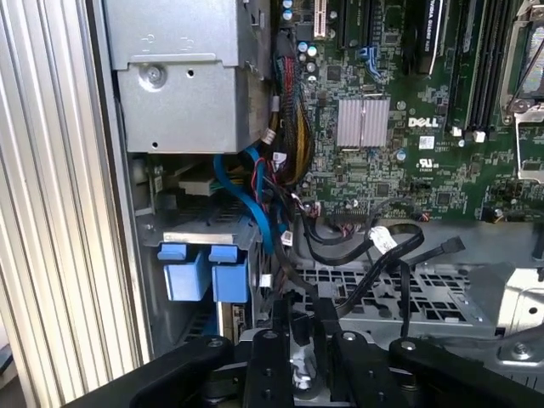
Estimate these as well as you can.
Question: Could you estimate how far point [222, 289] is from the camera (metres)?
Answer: 0.215 m

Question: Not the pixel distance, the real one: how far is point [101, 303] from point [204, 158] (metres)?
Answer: 0.266 m

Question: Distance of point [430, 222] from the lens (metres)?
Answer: 0.336 m

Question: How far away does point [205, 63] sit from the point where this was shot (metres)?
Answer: 0.167 m

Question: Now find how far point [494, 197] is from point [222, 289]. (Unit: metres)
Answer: 0.268 m

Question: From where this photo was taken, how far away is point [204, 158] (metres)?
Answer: 0.282 m

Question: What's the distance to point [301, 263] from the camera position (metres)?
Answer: 0.355 m

